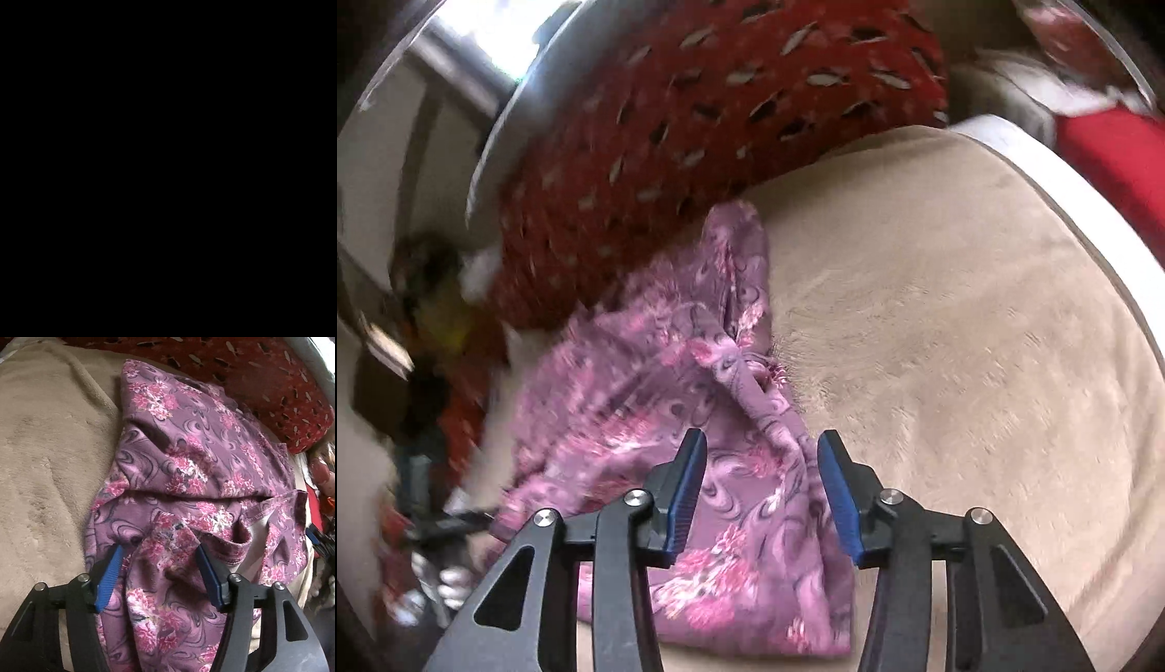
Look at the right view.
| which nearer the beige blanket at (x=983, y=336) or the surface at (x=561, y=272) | the beige blanket at (x=983, y=336) |
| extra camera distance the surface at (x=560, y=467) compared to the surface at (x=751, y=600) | 14.6cm |
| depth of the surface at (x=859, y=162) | 25.6cm |
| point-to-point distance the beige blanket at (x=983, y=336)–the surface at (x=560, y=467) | 36.0cm |
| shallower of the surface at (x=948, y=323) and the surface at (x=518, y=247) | the surface at (x=948, y=323) |
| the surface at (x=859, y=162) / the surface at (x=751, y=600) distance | 34.5cm |
